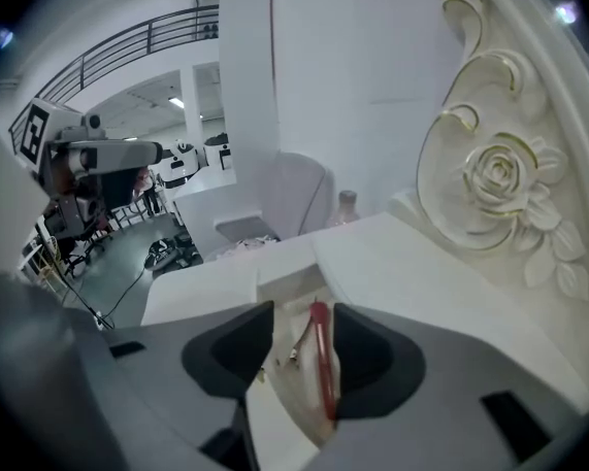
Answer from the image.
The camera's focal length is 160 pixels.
Tell me the distance from the viewpoint to pixel (233, 266). (in m) Format: JSON
Answer: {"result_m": 0.277}
Tell me which of pixel (421, 256) and pixel (290, 194) is more distant from the lens. Format: JSON
Answer: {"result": "pixel (290, 194)"}
Distance from camera: which is greater, pixel (345, 250) or pixel (279, 99)? Format: JSON
Answer: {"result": "pixel (279, 99)"}
